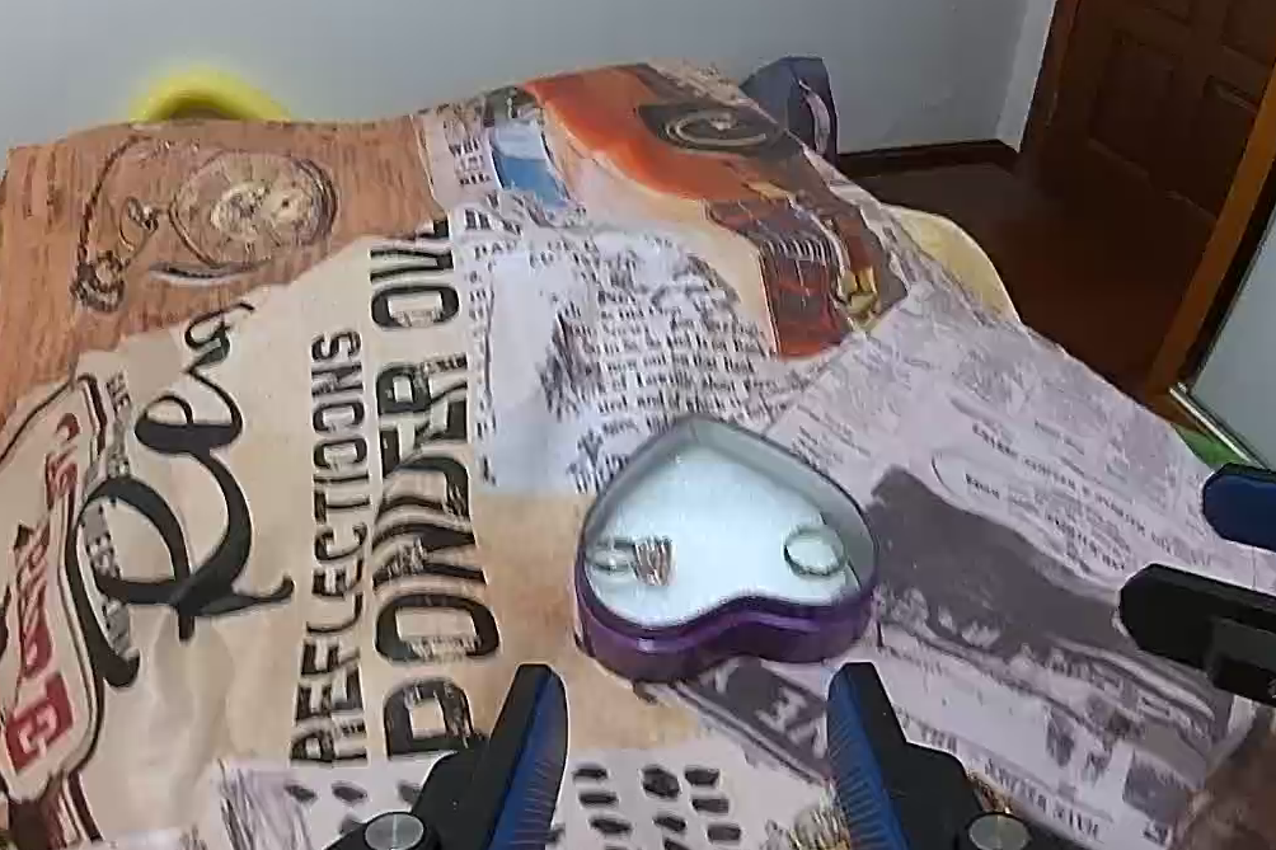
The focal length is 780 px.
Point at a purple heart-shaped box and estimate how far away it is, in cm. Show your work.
Pixel: (722, 545)
Edges: (574, 562), (865, 524)
Apparent size = sqrt((865 - 574)**2 + (562 - 524)**2) = 293 px
Physical size ~ 10.1 cm
Distance = focal length * physical size / apparent size = 780 * 10.1 / 293 = 26.9 cm
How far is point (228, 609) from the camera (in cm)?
23.0
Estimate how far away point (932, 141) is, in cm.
196.9
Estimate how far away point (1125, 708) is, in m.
0.24
